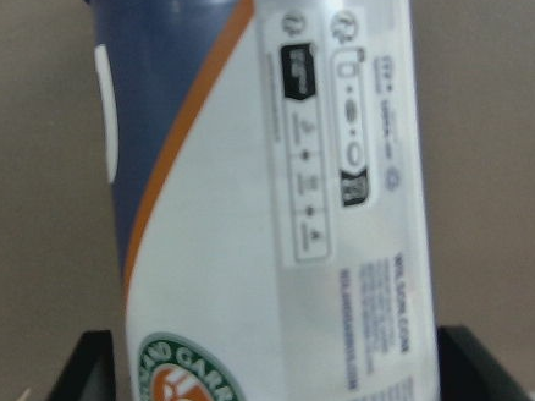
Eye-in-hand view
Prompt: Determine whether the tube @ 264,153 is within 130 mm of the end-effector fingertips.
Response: Yes

